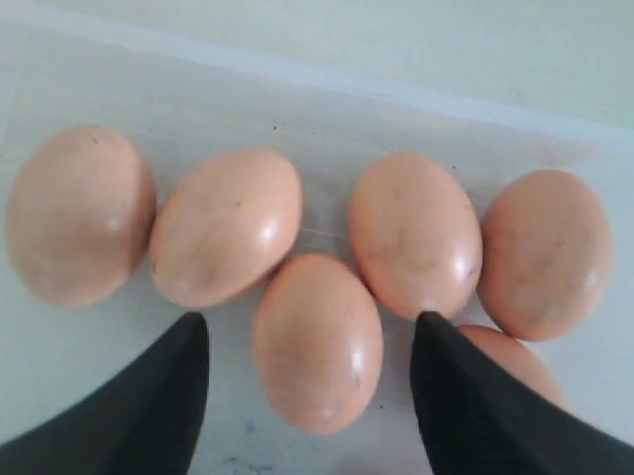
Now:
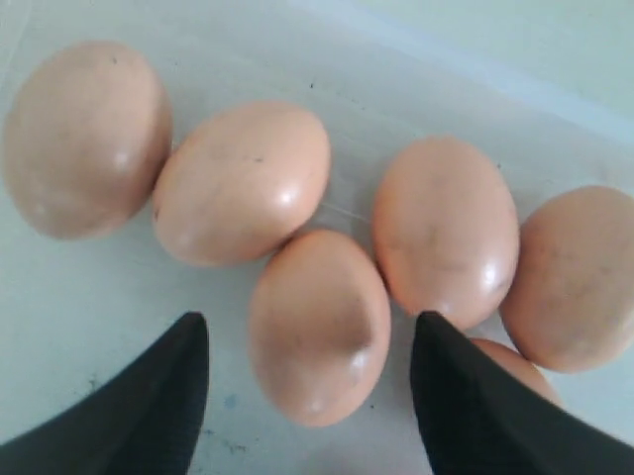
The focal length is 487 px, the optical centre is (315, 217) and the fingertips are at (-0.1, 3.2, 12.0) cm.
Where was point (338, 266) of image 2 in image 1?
[325, 284]
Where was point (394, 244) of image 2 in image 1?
[372, 255]
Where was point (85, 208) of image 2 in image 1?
[88, 274]
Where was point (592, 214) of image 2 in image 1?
[539, 196]
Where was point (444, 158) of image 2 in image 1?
[400, 172]
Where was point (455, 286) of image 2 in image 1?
[431, 282]
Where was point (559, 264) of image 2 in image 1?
[519, 245]
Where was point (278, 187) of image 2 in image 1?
[260, 223]
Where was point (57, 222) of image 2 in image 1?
[63, 291]
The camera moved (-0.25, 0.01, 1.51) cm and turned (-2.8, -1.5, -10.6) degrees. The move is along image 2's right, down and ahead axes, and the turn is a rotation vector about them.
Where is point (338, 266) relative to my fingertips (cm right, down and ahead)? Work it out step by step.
Same point in image 1: (325, 284)
Lens distortion: small
Corrected for the turn = (325, 284) rotated by (2.8, 1.5, 10.6) degrees = (327, 262)
Shift in x = 327 - 338 = -11 px
Pixels from centre = 327 - 315 = 12 px
Depth = (focal length × move right - pixels from centre × move ahead) / shift = (487 × (-0.25) - 12 × 1.51) / (-11) = (-121.75 - 18.12) / (-11) = -139.87 / (-11) = 12.7 cm
Right of the camera = (x - centre x) × depth / focal length = (338 - 315) × 12.7 / 487 = 0.6 cm
Down from the camera = (y - centre y) × depth / focal length = (266 - 217) × 12.7 / 487 = 1.3 cm
From the fingertips = (right, down, depth) - fingertips = (0.6, 1.3, 12.7) - (-0.1, 3.2, 12.0) = (0.7, -1.9, 0.7) cm
If I closed now, would that point be between the fingertips? maybe
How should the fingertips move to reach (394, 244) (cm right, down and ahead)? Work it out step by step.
Same point in image 1: (372, 255)
Lens distortion: small
Corrected for the turn = (372, 255) rotated by (2.8, 1.5, 10.6) degrees = (379, 242)
Shift in x = 379 - 394 = -15 px
Pixels from centre = 379 - 315 = 64 px
Depth = (focal length × move right - pixels from centre × move ahead) / shift = (487 × (-0.25) - 64 × 1.51) / (-15) = (-121.75 - 96.64) / (-15) = -218.39 / (-15) = 14.6 cm
Right of the camera = (x - centre x) × depth / focal length = (394 - 315) × 14.6 / 487 = 2.4 cm
Down from the camera = (y - centre y) × depth / focal length = (244 - 217) × 14.6 / 487 = 0.8 cm
From the fingertips = (right, down, depth) - fingertips = (2.4, 0.8, 14.6) - (-0.1, 3.2, 12.0) = (2.5, -2.4, 2.6) cm
If I closed now, would that point be between the fingertips? no
